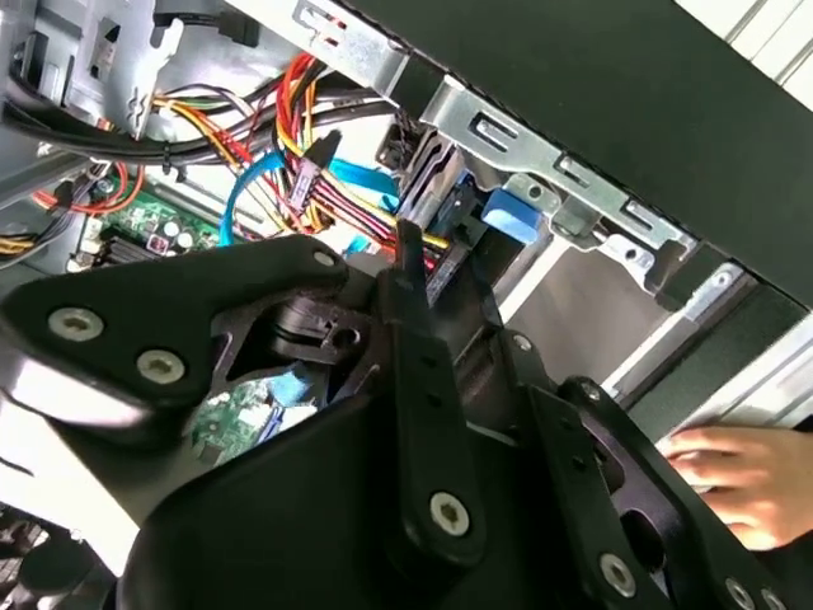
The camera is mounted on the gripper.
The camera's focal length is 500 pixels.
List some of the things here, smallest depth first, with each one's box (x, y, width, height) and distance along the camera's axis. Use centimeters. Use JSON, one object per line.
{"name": "metal drive bracket", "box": [227, 0, 182, 98], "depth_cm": 11.4}
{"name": "metal drive bracket", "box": [422, 76, 274, 177], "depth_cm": 12.3}
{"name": "blue plastic latch", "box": [481, 189, 63, 56], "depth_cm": 14.1}
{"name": "metal drive bracket", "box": [602, 263, 147, 136], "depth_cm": 14.6}
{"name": "black cable", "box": [154, 13, 66, 15], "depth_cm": 21.5}
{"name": "metal drive bracket", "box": [67, 0, 117, 137], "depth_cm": 22.0}
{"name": "black cable", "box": [4, 102, 391, 64], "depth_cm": 22.2}
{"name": "green circuit board", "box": [100, 192, 118, 62], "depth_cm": 30.3}
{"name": "green circuit board", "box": [192, 380, 82, 85], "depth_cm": 38.6}

